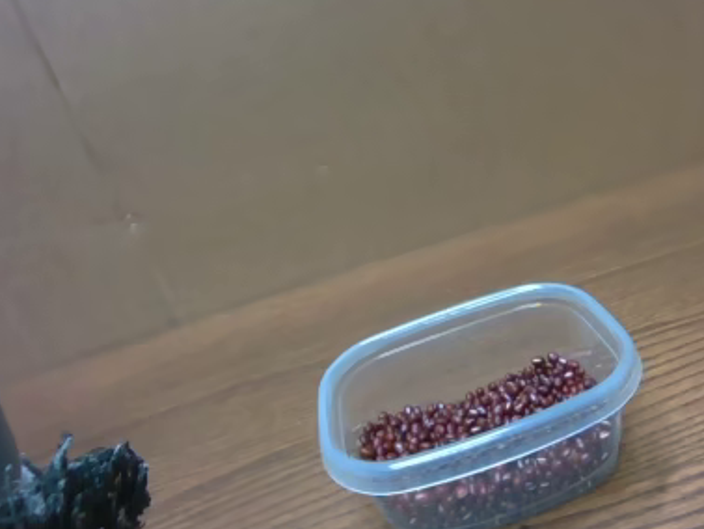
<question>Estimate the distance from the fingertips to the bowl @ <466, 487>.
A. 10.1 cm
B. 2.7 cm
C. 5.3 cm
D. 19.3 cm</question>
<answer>D.</answer>
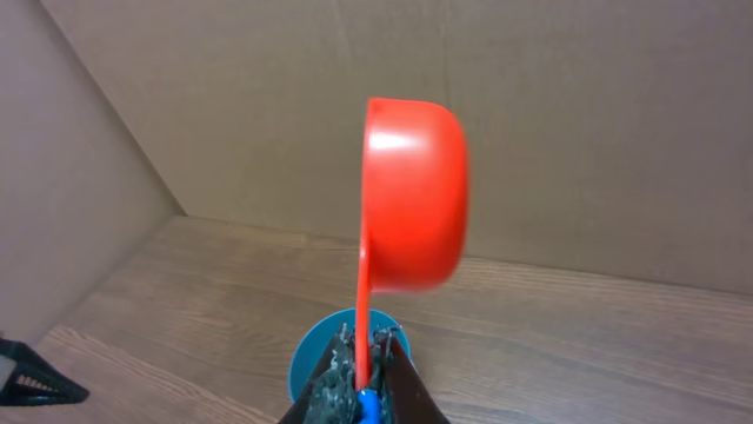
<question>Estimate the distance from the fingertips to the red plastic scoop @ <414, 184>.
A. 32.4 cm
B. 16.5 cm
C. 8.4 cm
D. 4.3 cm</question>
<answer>D.</answer>
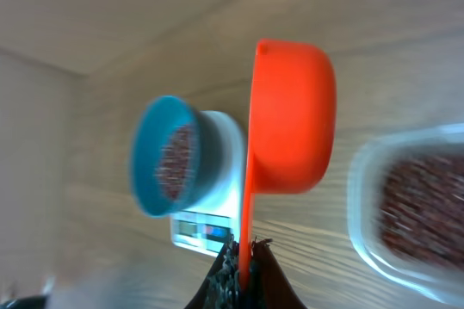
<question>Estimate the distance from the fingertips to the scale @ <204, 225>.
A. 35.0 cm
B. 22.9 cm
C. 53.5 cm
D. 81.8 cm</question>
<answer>A.</answer>
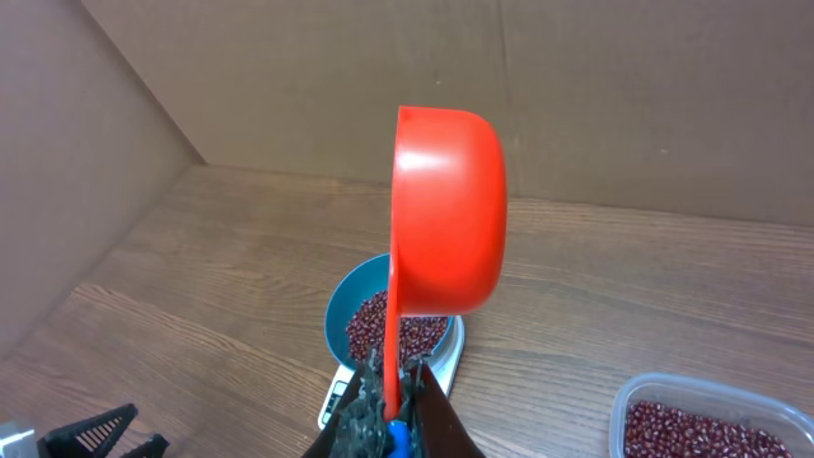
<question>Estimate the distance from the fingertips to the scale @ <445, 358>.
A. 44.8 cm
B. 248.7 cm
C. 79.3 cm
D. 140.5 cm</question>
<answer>A.</answer>
